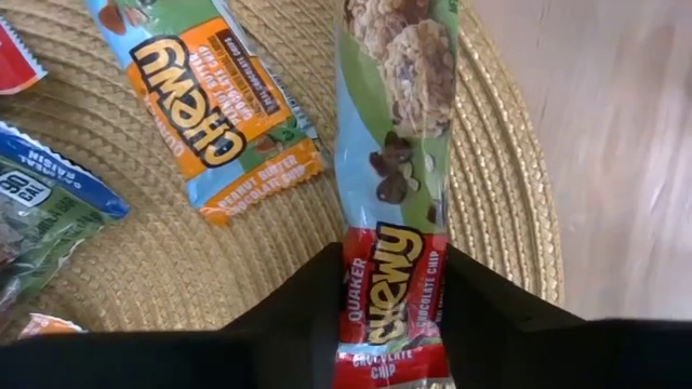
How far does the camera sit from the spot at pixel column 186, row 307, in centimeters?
It's roughly 11.2cm from the lens.
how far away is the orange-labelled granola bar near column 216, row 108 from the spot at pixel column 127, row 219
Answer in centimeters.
Looks like 4.7cm.
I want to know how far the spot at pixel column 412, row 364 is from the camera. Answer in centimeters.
Depth: 9.5cm.
